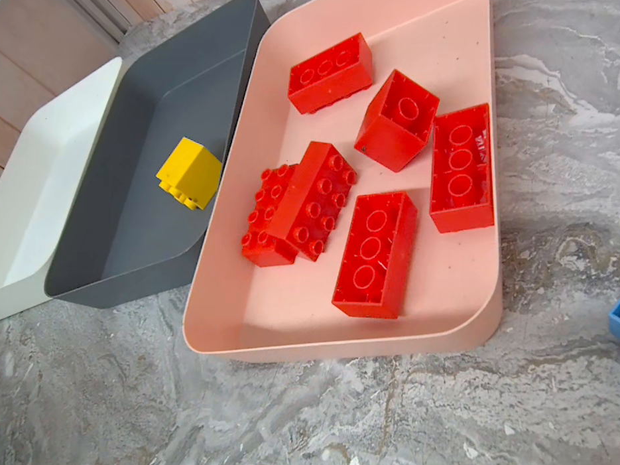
farther from viewpoint the salmon tray seen at (x=355, y=347) vs the white tray seen at (x=46, y=166)	The white tray
front-most of point (x=308, y=163), the dark grey tray seen at (x=156, y=96)	Point (x=308, y=163)
point (x=287, y=153) depth from viewpoint	364 mm
point (x=223, y=377) depth value	291 mm
point (x=512, y=292) vs point (x=291, y=265) farther	Point (x=291, y=265)
point (x=419, y=298) depth value	233 mm
viewer distance to point (x=372, y=133)	259 mm
